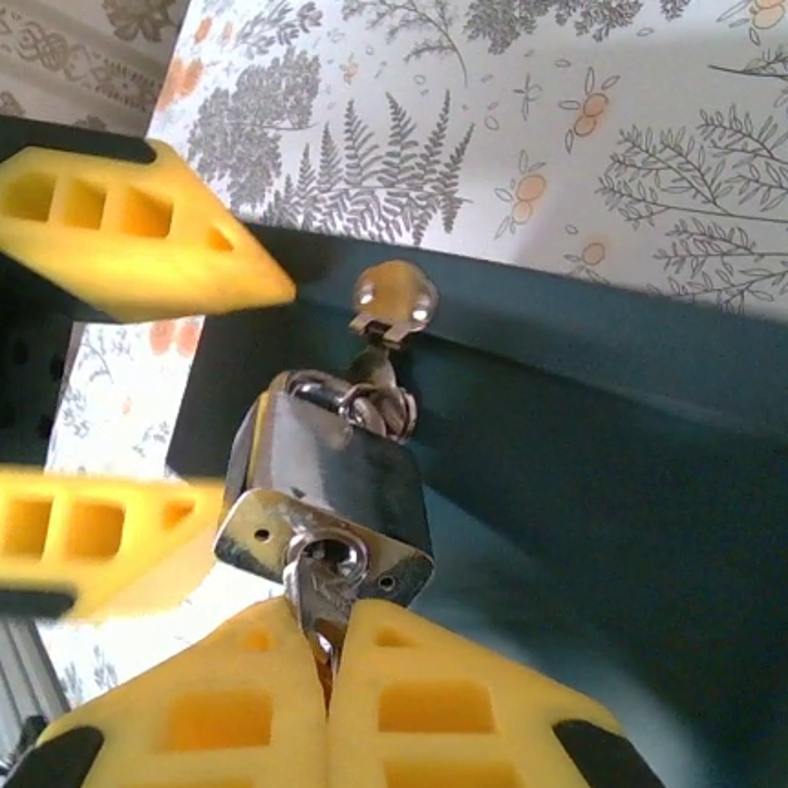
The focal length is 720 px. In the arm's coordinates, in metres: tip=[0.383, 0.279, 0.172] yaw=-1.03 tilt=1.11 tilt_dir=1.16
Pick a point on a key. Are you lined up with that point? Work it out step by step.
Key: at (324, 593)
Spot straight below the gripper: (773, 636)
Gap right in the image ≈ 0.002 m
Gap up in the image ≈ 0.006 m
Image right, in the arm's axes = (cos(yaw), sin(yaw)) = (cos(-1.03), sin(-1.03)) = (0.515, -0.857)
Image up, in the arm's axes = (-sin(yaw), cos(yaw)) = (0.857, 0.515)
Move = gap right × image right + gap up × image up = 0.002 × (0.515, -0.857) + 0.006 × (0.857, 0.515) = (0.006, 0.001) m
Goal = tip + move = (0.383, 0.279) + (0.006, 0.001) = (0.389, 0.280) m
Length of the move = √(0.006² + 0.001²) = 0.006 m
Lined up (within 0.02 m)? 0.006 < 0.02, so yes
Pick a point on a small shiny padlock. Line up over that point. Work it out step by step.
Small shiny padlock: at (324, 476)
Spot straight below the gripper: (773, 636)
Gap right in the image ≈ -0.003 m
Gap up in the image ≈ 0.023 m
Image right, in the arm's axes = (cos(yaw), sin(yaw)) = (cos(-1.03), sin(-1.03)) = (0.515, -0.857)
Image up, in the arm's axes = (-sin(yaw), cos(yaw)) = (0.857, 0.515)
Move = gap right × image right + gap up × image up = -0.003 × (0.515, -0.857) + 0.023 × (0.857, 0.515) = (0.018, 0.014) m
Goal = tip + move = (0.383, 0.279) + (0.018, 0.014) = (0.401, 0.293) m
Length of the move = √(0.018² + 0.014²) = 0.023 m
Lined up before the move (within 0.02 m)? 0.023 ≥ 0.02, so no
